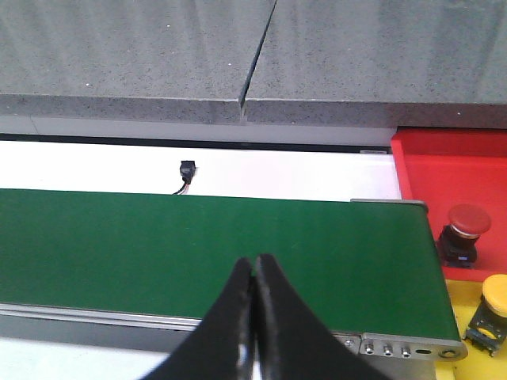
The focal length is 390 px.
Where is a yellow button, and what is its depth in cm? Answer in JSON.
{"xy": [495, 284], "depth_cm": 33.4}
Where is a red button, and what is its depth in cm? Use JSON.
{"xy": [470, 219], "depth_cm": 38.4}
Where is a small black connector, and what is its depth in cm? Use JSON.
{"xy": [187, 169], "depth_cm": 57.3}
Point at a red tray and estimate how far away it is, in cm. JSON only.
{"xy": [447, 168], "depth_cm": 55.2}
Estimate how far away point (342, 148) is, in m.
0.61
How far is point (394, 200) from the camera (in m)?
0.42
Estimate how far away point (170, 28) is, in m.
0.77
